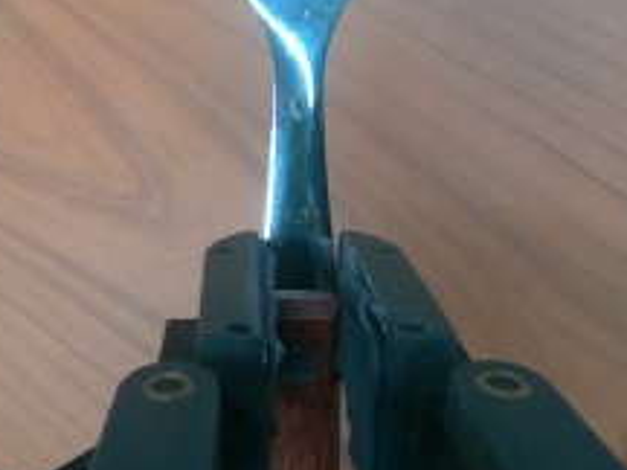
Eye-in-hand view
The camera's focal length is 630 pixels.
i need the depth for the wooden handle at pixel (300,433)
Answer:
0.089 m
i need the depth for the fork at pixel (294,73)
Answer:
0.093 m
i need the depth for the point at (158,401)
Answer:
0.066 m
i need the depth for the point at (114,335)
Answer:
0.163 m
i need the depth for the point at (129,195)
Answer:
0.163 m
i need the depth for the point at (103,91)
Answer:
0.165 m
